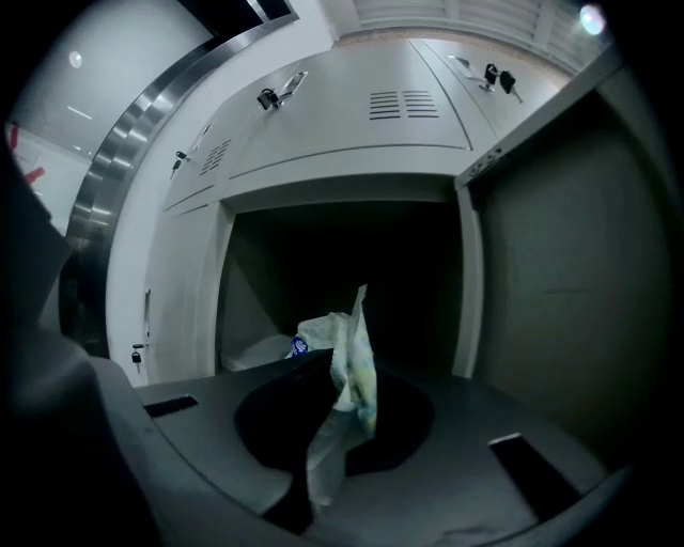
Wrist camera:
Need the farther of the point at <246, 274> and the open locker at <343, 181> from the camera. Farther: the point at <246, 274>
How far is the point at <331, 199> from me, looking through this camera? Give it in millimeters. 137 millimeters from the camera.
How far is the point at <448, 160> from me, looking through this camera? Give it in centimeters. I'd estimate 9.3 centimeters.
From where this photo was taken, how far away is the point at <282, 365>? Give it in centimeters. I'd say 7.8 centimeters.
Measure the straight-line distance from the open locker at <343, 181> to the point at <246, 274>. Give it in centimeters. approx 21.0 centimeters
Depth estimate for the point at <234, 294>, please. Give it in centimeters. 22.1 centimeters, roughly.
